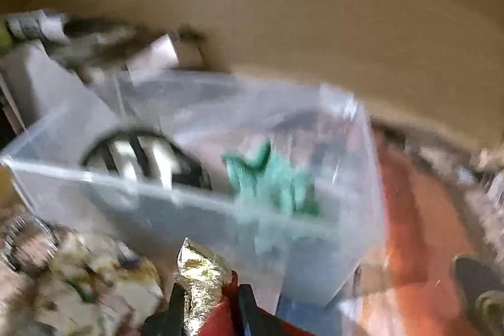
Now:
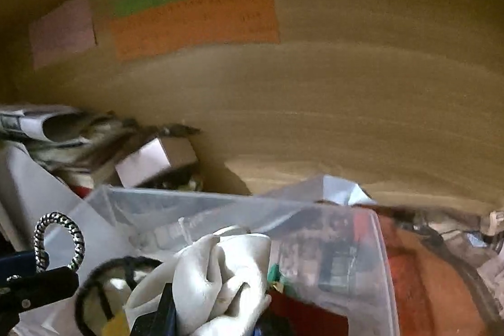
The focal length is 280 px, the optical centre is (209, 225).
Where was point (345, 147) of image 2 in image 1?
[343, 62]
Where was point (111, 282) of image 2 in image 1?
[115, 145]
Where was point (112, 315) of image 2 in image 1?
[114, 170]
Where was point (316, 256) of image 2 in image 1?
[308, 149]
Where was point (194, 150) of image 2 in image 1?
[200, 53]
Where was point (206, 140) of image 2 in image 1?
[213, 45]
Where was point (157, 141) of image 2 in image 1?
[168, 39]
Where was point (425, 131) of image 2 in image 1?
[420, 60]
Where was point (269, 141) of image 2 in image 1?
[272, 50]
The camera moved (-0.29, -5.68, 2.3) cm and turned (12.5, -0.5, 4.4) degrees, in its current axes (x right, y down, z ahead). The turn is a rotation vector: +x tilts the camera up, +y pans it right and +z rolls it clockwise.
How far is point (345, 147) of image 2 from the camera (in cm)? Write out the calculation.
In image 1: (343, 62)
Lens distortion: too large to triangulate
Depth ≈ 27.7 cm
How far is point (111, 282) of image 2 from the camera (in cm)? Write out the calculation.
In image 1: (115, 145)
Lens distortion: too large to triangulate
Depth ≈ 20.9 cm
